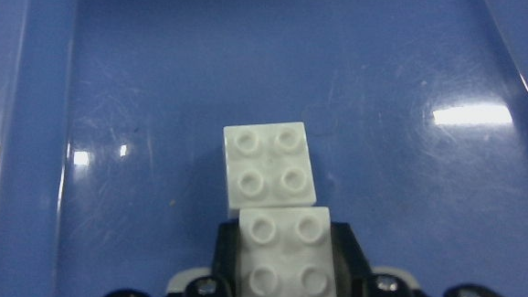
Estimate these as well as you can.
As viewed from the wrist camera, by how much is the blue tray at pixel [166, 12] above or below the gripper's line, in centimeters? Round it. Say it as you would aloud.
=> Ten centimetres up.
How far must I translate sideways so my jaws align with the blue tray, in centimeters? Round it. Say it as you would aloud.
=> Six centimetres to the left.
What's the forward offset of the blue tray from the fingertips along the tool axis, in centimeters? Round it. Say it as you would aloud.
=> Six centimetres.
